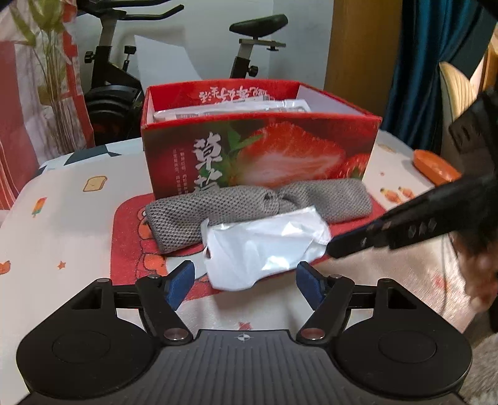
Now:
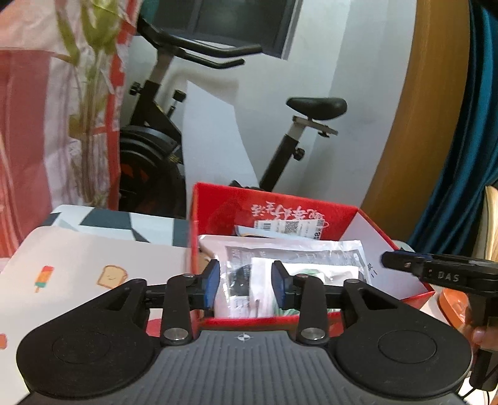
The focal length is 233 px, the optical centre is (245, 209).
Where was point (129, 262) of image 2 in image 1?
[107, 170]
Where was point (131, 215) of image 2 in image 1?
[107, 145]
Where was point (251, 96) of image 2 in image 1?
[198, 34]
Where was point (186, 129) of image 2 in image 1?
[143, 74]
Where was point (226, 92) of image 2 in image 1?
[173, 37]
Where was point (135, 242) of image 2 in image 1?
[111, 158]
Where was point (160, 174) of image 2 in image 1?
[130, 121]
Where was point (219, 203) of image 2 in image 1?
[171, 98]
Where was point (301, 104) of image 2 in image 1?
[243, 27]
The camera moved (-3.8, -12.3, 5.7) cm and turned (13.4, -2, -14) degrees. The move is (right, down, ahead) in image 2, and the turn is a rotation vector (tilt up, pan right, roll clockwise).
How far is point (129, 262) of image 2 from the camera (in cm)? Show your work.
Match in image 1: (107, 170)
Lens distortion: too large to triangulate
Depth by eye ≈ 32.6 cm
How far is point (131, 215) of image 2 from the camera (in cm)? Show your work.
Match in image 1: (107, 145)
Lens distortion: too large to triangulate
Depth by eye ≈ 44.1 cm
